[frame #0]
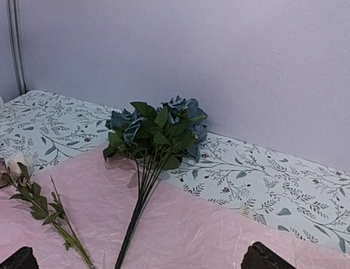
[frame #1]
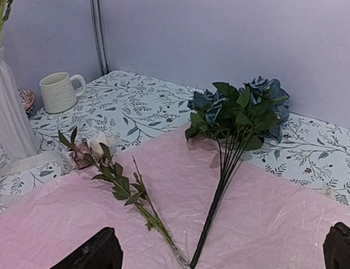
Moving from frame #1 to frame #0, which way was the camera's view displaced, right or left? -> right
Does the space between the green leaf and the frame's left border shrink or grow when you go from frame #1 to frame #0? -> shrink
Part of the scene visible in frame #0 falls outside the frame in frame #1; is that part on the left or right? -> right
